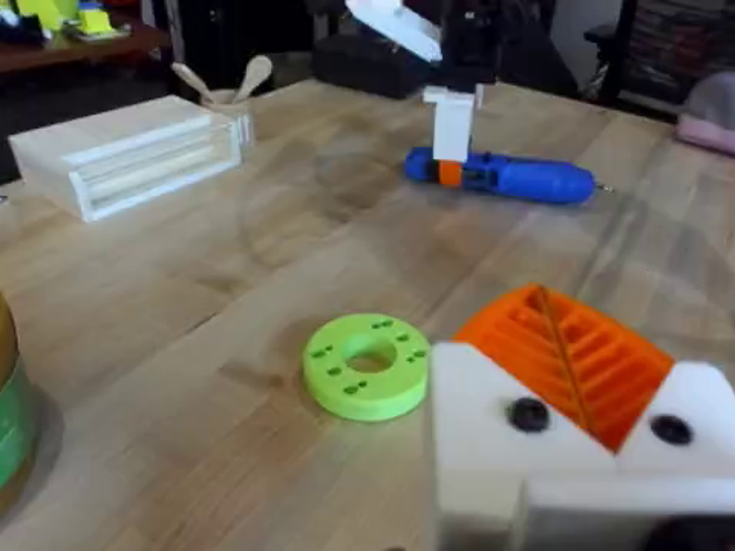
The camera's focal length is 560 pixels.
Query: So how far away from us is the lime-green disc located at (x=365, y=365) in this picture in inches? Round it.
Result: In camera coordinates, the lime-green disc located at (x=365, y=365) has a depth of 16 inches.
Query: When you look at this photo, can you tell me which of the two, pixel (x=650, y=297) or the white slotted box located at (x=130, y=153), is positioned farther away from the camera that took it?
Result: Given pixel (x=650, y=297) and the white slotted box located at (x=130, y=153), the farther one from the lens is the white slotted box located at (x=130, y=153).
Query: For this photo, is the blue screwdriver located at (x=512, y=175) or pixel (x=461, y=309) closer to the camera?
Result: Of pixel (x=461, y=309) and the blue screwdriver located at (x=512, y=175), the one nearer the lens is pixel (x=461, y=309).
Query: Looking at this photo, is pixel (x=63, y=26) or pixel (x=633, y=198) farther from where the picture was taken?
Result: Comparing pixel (x=63, y=26) with pixel (x=633, y=198), the object at greater depth is pixel (x=63, y=26).
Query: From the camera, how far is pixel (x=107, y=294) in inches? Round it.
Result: The distance between the lens and pixel (x=107, y=294) is 18 inches.
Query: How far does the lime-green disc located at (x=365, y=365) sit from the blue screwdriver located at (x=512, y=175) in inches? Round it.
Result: The vector from the blue screwdriver located at (x=512, y=175) to the lime-green disc located at (x=365, y=365) has a length of 12 inches.
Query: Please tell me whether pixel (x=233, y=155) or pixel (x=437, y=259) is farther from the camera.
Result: Comparing how far pixel (x=233, y=155) and pixel (x=437, y=259) are from the camera, the farther is pixel (x=233, y=155).
